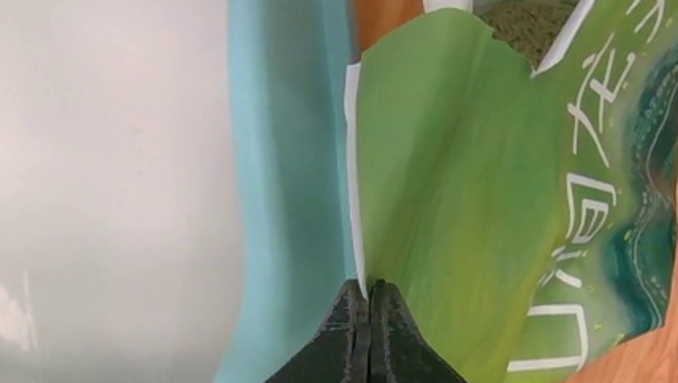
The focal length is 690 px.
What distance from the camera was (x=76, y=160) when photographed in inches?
19.09

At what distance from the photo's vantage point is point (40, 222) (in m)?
0.484

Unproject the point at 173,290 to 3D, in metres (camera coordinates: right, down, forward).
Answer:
(-0.109, 0.065, 0.456)

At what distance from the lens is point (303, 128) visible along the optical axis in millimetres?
320

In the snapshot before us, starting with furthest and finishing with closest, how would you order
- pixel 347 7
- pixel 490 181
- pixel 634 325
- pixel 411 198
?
1. pixel 347 7
2. pixel 634 325
3. pixel 490 181
4. pixel 411 198

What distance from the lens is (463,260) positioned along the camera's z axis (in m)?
0.184

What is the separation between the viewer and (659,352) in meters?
0.389

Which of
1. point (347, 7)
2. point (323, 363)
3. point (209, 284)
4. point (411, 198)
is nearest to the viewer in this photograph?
point (323, 363)

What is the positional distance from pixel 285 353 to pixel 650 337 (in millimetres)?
238

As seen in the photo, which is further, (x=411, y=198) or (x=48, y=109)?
(x=48, y=109)

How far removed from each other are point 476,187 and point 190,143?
31.7 cm

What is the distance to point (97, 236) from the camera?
0.473 metres

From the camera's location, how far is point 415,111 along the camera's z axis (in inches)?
6.11

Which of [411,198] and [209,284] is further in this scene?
[209,284]

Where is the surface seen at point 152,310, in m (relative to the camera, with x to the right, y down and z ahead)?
(-0.123, 0.079, 0.457)

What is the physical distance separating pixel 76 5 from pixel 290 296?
1.077 ft

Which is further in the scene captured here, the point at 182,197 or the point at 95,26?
the point at 95,26

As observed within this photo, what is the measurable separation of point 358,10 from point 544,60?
270 millimetres

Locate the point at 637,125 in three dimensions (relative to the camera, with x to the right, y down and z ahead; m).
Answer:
(0.113, -0.025, 0.254)

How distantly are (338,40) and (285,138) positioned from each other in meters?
0.081

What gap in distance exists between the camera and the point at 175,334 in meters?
0.452

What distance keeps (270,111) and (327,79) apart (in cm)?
6.7

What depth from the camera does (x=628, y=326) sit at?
0.261 m
